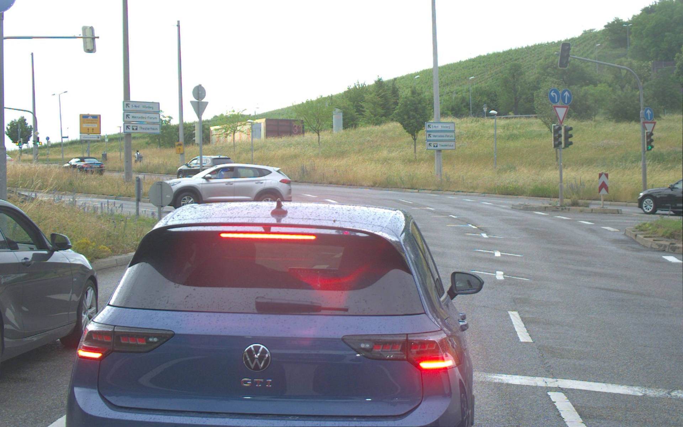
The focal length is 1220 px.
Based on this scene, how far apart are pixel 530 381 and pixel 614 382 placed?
31.5 inches

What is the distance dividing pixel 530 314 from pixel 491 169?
6153 centimetres

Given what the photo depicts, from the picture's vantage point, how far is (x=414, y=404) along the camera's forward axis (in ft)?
15.6

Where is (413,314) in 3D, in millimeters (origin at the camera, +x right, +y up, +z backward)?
(295, -414, -4847)

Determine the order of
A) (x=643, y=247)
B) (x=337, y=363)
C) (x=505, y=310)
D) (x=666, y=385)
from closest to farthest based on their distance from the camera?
(x=337, y=363) < (x=666, y=385) < (x=505, y=310) < (x=643, y=247)

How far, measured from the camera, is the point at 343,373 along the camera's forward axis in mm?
4697

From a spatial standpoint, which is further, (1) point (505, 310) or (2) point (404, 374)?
(1) point (505, 310)

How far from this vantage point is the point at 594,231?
104 ft

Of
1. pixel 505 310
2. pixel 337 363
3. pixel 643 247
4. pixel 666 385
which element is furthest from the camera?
pixel 643 247

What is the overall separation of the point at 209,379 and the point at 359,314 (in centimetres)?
64

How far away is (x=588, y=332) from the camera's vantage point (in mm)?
13521

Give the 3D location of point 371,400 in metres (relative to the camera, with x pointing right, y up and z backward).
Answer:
(0.12, -0.73, -4.70)

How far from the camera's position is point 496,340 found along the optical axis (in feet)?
41.4

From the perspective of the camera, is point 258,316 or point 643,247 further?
point 643,247

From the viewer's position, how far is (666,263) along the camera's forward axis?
2350 centimetres

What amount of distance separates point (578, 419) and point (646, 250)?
18637mm

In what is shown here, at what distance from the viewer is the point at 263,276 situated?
197 inches

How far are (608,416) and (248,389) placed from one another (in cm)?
450

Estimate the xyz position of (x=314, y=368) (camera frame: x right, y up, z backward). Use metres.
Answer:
(-0.09, -0.61, -4.71)

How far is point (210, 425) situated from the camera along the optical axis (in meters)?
4.71

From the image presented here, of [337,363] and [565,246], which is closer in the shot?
[337,363]

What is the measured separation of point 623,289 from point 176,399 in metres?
15.0

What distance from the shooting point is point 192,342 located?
476cm
